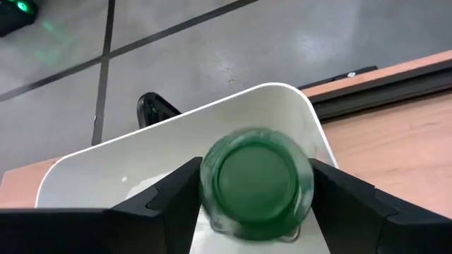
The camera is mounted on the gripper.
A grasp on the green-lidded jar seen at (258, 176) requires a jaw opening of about 42 millimetres.
